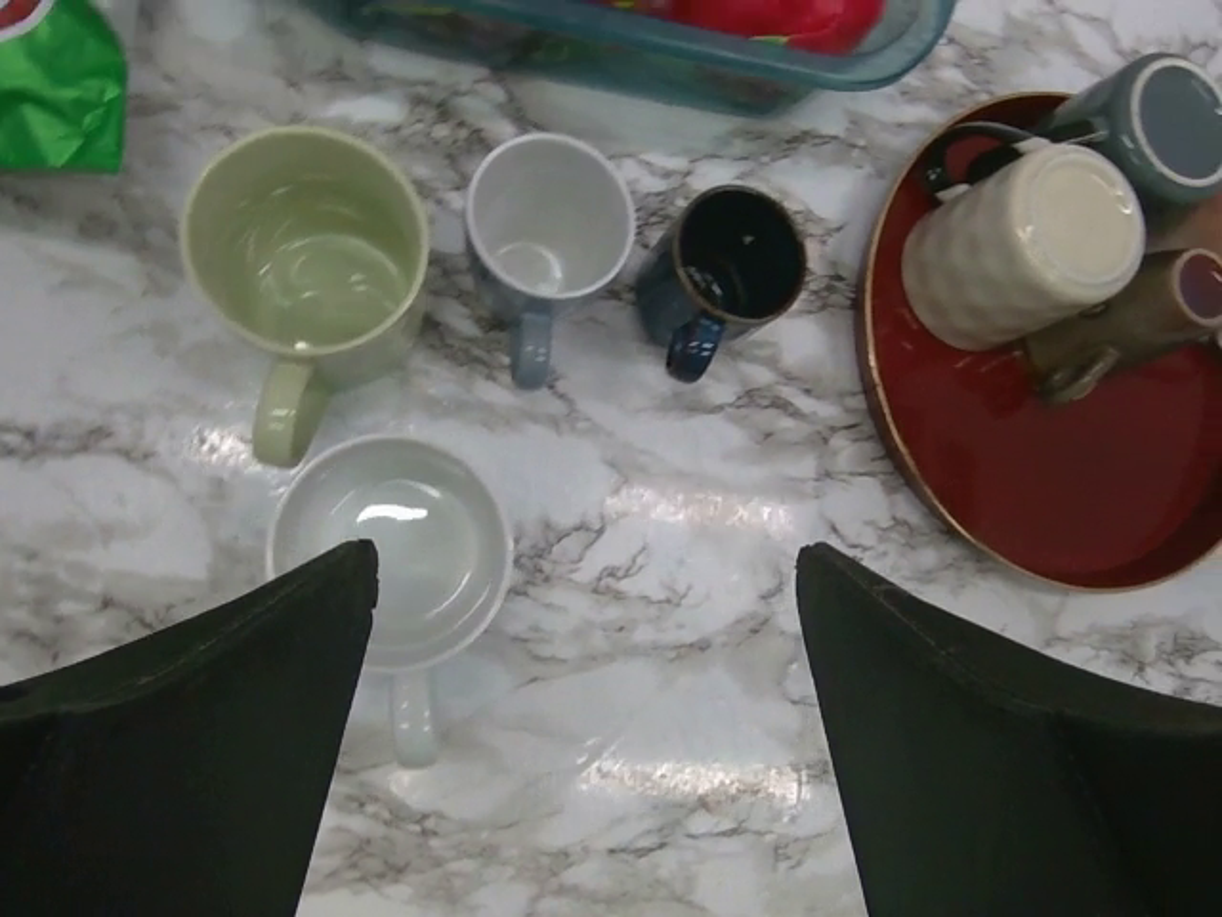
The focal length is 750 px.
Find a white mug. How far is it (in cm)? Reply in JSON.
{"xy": [396, 491], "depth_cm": 34.9}
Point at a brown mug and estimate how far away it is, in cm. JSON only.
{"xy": [1169, 310], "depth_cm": 37.8}
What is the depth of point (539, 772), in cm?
36.1
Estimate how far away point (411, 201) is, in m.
0.285
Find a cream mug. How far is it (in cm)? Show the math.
Position in the image: (1028, 247)
Opposite edges: (921, 221), (1132, 273)
Apparent size = sqrt((1132 - 921)^2 + (273 - 221)^2) = 217 px
Real size: about 10.8 cm
Depth = focal length * real size / apparent size = 750 * 10.8 / 217 = 37.3 cm
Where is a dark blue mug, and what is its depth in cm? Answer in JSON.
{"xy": [722, 272], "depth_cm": 38.9}
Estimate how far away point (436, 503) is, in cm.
35.0
